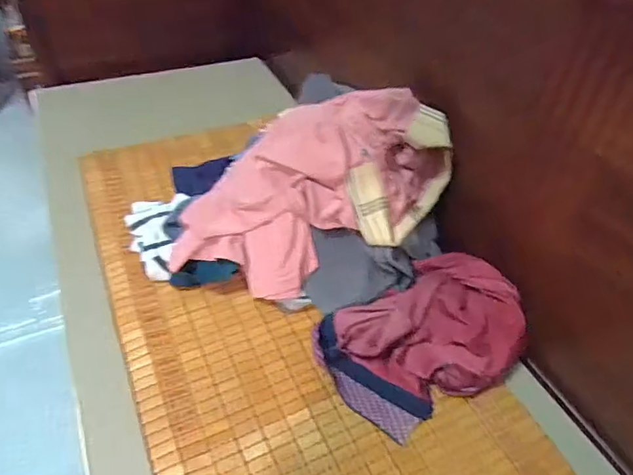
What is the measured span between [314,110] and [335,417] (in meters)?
0.44

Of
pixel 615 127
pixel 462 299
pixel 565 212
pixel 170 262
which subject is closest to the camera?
pixel 615 127

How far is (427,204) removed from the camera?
774 mm

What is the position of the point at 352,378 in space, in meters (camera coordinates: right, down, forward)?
(0.050, 0.193, 0.674)

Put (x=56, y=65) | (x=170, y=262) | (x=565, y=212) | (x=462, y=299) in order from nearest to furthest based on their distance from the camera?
(x=565, y=212), (x=462, y=299), (x=170, y=262), (x=56, y=65)

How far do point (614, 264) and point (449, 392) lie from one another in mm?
265

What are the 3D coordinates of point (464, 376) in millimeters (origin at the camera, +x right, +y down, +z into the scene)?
(200, 187, 663)

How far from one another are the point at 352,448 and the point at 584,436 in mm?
313

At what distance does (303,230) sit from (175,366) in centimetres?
26.2

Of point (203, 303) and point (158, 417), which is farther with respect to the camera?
point (203, 303)

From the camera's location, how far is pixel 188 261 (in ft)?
2.47

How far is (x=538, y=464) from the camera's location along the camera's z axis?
24.68 inches

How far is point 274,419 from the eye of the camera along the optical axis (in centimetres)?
63.4

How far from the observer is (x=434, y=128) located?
714 millimetres

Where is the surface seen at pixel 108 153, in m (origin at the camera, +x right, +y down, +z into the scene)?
(-0.427, -0.172, 1.011)

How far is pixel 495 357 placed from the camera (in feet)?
2.19

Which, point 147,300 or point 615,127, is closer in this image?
point 615,127

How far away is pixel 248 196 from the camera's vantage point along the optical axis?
779mm

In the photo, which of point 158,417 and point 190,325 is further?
point 190,325

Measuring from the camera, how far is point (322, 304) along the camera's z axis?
0.75m

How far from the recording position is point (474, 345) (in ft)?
2.20

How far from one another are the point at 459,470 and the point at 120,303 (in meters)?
0.53

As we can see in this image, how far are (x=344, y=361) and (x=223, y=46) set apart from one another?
1.04 metres
